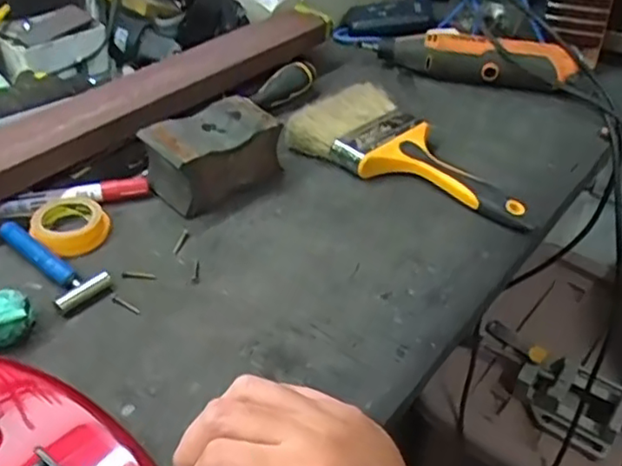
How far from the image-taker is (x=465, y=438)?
82.7cm

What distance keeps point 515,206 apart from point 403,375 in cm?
19.8

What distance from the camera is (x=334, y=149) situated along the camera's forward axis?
58.8 centimetres

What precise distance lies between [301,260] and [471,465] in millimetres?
489

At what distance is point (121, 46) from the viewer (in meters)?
0.727

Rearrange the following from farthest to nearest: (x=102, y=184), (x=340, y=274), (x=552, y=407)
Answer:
(x=552, y=407)
(x=102, y=184)
(x=340, y=274)

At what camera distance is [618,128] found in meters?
0.659

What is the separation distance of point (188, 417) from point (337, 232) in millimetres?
201

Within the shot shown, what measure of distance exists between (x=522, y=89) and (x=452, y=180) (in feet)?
0.793

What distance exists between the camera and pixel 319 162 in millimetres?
596

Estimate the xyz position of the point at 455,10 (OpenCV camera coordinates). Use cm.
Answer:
(19.5, -29.9, 86.1)

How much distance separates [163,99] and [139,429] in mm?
356

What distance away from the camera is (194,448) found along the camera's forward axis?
0.322 m

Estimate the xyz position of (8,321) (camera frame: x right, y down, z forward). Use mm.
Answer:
(-192, 56, 407)

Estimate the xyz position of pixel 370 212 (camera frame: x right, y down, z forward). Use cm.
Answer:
(4.9, -1.7, 52.9)

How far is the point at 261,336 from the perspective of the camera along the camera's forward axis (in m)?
0.432

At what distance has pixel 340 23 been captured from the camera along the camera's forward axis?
85.3 centimetres

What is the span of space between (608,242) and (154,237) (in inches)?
29.43

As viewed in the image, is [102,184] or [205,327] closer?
[205,327]

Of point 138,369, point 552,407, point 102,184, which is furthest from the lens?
point 552,407

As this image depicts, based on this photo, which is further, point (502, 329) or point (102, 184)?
point (502, 329)

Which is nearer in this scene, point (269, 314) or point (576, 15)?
point (269, 314)

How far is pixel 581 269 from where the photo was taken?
1.069m
